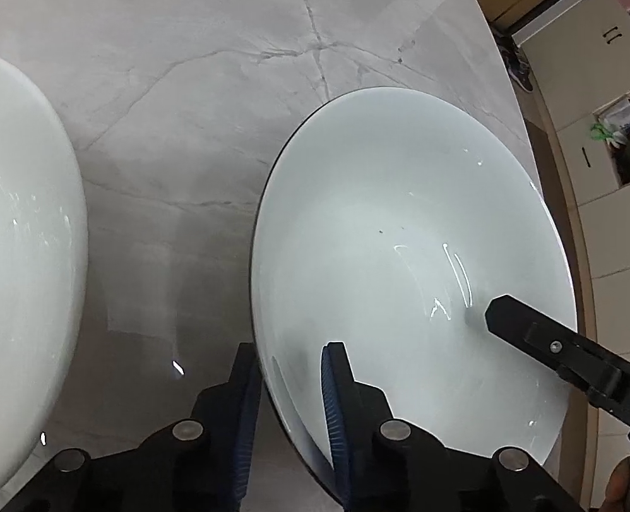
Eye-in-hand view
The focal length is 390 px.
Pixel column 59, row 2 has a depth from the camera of 14.7 cm.
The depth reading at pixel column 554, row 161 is 231.7 cm.
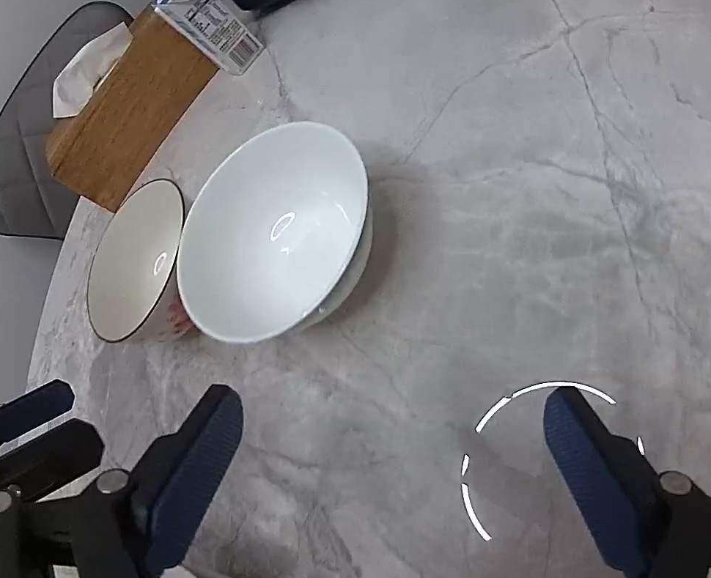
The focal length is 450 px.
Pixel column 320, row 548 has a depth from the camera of 20.5 cm.
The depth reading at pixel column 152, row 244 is 31.0 cm.
